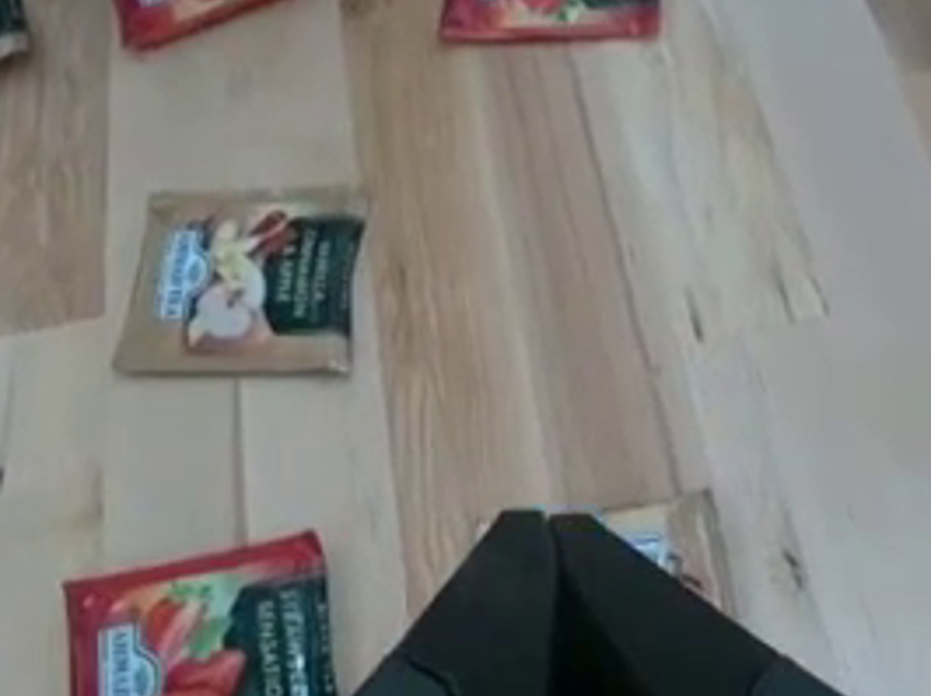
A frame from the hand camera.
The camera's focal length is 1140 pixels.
- Sorting detections by x ascending, would the red tea sachet at x=204, y=694 come after or before an object sitting exactly at the image centre?
- Before
- Would turning the camera to the right make the beige packet at x=243, y=299 drift toward the edge of the frame?
- Yes
